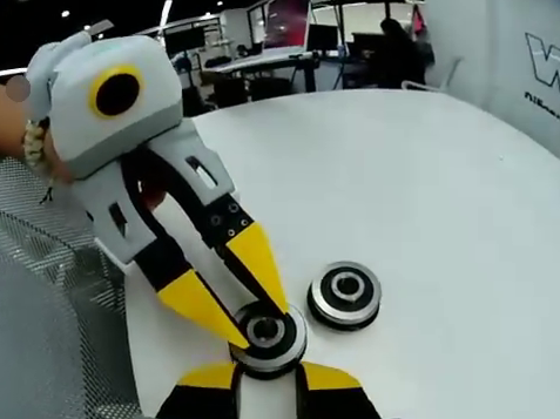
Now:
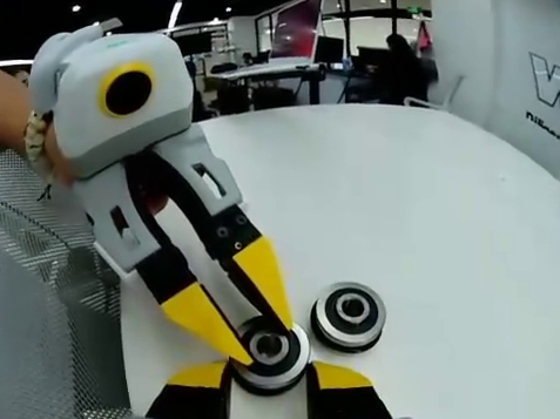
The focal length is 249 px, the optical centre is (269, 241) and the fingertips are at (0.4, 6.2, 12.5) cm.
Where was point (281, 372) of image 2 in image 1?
[278, 354]
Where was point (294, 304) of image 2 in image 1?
[289, 288]
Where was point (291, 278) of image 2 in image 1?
[286, 263]
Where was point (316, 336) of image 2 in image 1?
[312, 314]
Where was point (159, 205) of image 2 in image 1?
[156, 200]
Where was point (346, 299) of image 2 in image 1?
[341, 278]
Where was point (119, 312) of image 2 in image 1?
[124, 306]
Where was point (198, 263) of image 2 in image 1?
[195, 252]
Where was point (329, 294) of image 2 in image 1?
[324, 273]
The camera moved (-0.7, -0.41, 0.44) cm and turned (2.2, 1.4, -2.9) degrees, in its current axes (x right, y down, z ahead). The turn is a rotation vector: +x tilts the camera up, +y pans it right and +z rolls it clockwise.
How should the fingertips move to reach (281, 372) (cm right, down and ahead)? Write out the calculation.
Match in image 1: (278, 354)
Lens distortion: large, but it mostly cancels out here
Corrected for the turn = (278, 354) rotated by (-2.2, -1.4, 2.9) degrees = (266, 366)
Shift in x = 266 - 281 = -15 px
Pixels from centre = 266 - 269 = -3 px
Depth = (focal length · move right - pixels from centre · move ahead) / shift = (249 · (-0.7) - (-3) · 0.44) / (-15) = (-174.3 - (-1.32)) / (-15) = -172.98 / (-15) = 11.5 cm
Right of the camera ≈ 0.7 cm
Down from the camera ≈ 6.7 cm
Offset = (right, down, depth) - fingertips = (0.7, 6.7, 11.5) - (0.4, 6.2, 12.5) = (0.3, 0.5, -1.0) cm
Between the fingers? yes
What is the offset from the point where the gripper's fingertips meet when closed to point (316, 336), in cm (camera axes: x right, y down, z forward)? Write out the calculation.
Match in image 1: (312, 314)
Lens distortion: too large to triangulate
Depth ≈ 13.1 cm
Right of the camera ≈ 2.7 cm
Down from the camera ≈ 5.3 cm
Offset = (right, down, depth) - fingertips = (2.7, 5.3, 13.1) - (0.4, 6.2, 12.5) = (2.3, -0.9, 0.6) cm
Between the fingers? maybe
